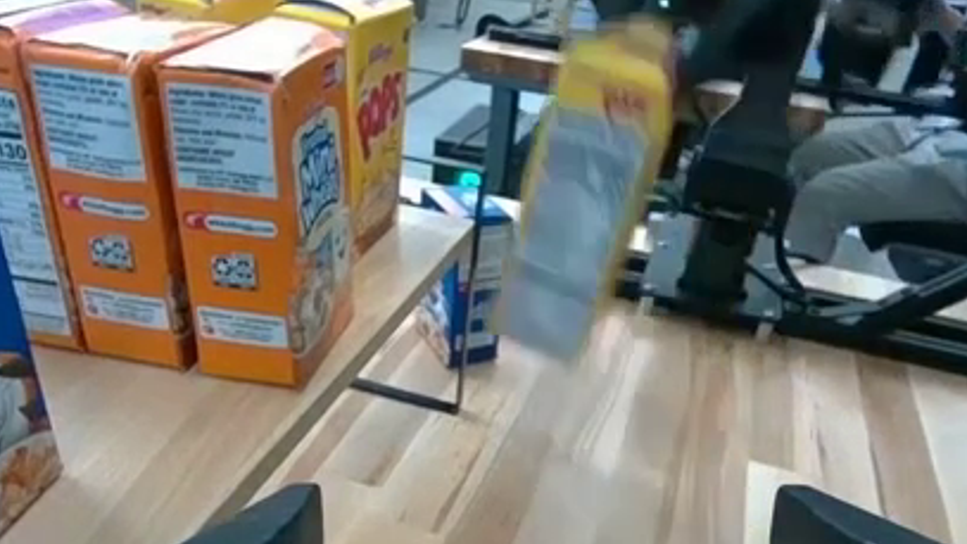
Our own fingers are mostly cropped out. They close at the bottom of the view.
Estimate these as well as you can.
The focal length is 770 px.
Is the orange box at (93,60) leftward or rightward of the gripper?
Left, as far as I can tell.
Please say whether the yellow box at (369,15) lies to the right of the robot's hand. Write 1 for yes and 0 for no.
0
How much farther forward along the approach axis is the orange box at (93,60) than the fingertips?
17.0 centimetres from the fingertips.
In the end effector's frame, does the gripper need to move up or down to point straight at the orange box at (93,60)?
It's up.
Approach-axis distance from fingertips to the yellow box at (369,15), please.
29.3 centimetres forward.
